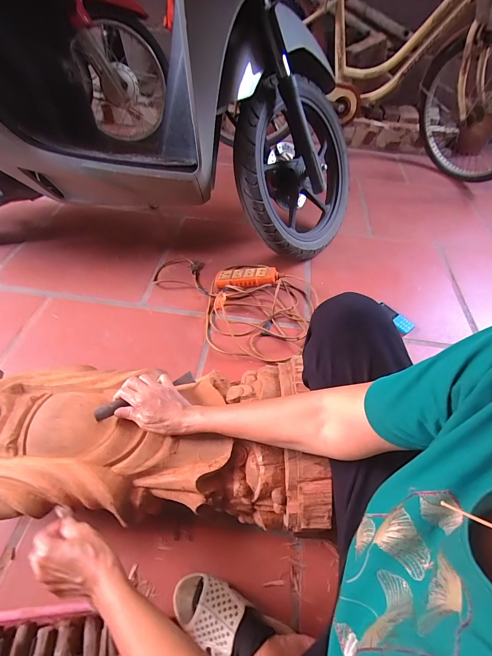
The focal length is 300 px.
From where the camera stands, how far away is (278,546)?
0.559 m

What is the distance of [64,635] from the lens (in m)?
0.433

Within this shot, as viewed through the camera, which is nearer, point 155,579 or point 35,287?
point 155,579

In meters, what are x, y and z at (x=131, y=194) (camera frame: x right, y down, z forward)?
(-0.301, -0.349, 0.782)

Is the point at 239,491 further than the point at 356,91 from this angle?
No

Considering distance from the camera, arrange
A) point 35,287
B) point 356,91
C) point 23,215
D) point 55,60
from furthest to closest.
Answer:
point 356,91
point 23,215
point 35,287
point 55,60

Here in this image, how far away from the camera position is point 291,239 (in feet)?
3.122

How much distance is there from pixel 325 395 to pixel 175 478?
0.286m

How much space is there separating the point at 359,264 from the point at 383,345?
824 mm

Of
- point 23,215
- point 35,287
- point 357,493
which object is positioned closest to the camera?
point 357,493

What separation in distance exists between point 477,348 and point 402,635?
0.214 metres

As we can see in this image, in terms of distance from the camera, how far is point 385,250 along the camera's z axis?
1167 mm

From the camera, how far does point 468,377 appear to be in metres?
0.229

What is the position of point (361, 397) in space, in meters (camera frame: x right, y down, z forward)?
(0.124, 0.075, 0.322)

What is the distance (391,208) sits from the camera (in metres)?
1.400

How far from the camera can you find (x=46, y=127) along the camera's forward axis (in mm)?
703

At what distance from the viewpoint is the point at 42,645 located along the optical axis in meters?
0.419

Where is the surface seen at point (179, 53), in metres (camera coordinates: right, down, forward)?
(-0.145, -0.597, 0.649)

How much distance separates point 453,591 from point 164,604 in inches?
19.34

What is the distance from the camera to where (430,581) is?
236 mm

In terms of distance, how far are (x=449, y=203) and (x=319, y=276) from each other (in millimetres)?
985

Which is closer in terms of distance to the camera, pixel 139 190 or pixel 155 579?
pixel 155 579

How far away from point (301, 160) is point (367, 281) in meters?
0.471
